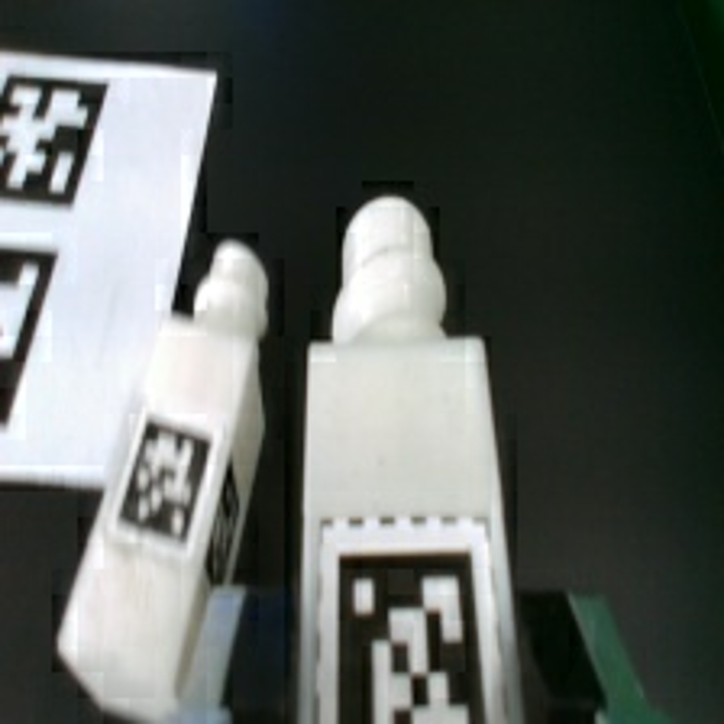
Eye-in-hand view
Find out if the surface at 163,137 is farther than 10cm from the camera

Yes.

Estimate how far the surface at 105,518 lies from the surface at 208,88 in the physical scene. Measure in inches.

6in.

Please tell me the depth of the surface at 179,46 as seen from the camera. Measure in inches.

10in.

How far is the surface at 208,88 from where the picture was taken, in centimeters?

25cm.

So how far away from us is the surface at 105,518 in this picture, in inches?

6in.

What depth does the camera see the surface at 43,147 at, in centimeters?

23cm.

